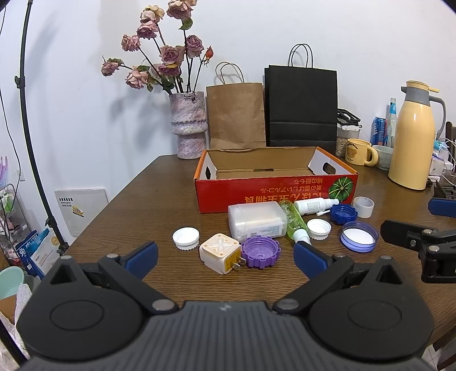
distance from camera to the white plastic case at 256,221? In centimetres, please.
31.2 centimetres from the camera.
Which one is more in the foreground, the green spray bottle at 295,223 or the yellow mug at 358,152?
The green spray bottle is nearer.
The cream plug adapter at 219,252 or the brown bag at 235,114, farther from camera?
The brown bag, I'd say.
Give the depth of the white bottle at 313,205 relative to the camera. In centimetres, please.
Somewhere near 37.1 centimetres.
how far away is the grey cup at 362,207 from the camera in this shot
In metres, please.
Maybe 0.350 metres.
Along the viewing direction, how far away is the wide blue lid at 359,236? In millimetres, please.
It's roughly 305 millimetres from the lens.
